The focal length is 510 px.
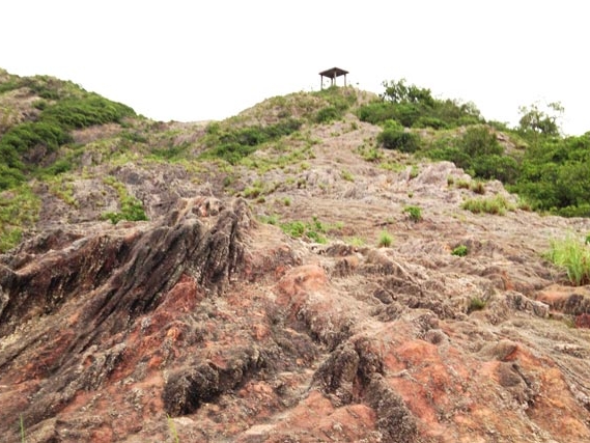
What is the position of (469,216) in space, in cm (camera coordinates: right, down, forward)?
(553, -16, 1614)

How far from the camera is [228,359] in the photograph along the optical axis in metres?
4.46

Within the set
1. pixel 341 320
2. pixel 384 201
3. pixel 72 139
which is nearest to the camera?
pixel 341 320

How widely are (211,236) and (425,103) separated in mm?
43087

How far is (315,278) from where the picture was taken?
5.99 metres

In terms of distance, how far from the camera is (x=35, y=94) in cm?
5246

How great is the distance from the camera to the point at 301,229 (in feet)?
43.1

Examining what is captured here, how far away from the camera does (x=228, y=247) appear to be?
6.28m

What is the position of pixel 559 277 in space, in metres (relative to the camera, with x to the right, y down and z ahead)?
(4.14, 0.88, 7.95)

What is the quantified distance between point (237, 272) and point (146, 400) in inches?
91.1

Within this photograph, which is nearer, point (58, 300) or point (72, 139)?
point (58, 300)

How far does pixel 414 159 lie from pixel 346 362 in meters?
25.6

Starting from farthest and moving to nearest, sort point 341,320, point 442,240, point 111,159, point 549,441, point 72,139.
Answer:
point 72,139
point 111,159
point 442,240
point 341,320
point 549,441

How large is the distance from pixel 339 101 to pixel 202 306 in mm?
43843

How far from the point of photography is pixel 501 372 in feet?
14.0

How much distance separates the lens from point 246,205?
320 inches

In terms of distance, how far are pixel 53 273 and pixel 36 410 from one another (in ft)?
7.69

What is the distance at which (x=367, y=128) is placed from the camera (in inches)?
1456

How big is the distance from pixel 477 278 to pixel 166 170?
21.3 m

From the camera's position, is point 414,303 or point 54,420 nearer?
point 54,420

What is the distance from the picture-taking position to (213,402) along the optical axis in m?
4.10

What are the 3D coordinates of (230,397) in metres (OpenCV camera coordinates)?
(-0.52, 1.43, 4.16)

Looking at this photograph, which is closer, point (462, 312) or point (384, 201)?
point (462, 312)
